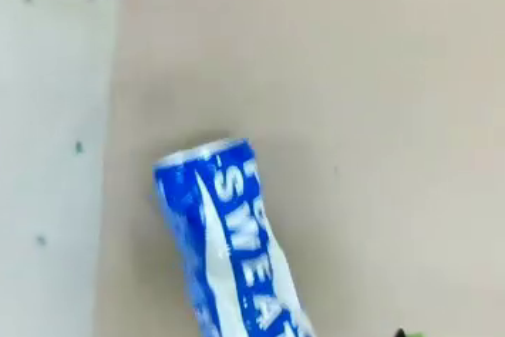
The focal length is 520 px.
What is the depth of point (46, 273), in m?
1.181
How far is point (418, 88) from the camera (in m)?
0.274
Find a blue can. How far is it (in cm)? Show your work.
Position in the image: (253, 323)
Edges: (191, 297), (288, 264)
Apparent span = √((288 - 191)² + (297 - 264)²) = 102 px
True span ≈ 5.1 cm
Depth = focal length × true span / apparent span = 520 × 5.1 / 102 = 26.0 cm
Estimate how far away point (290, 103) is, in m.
0.279
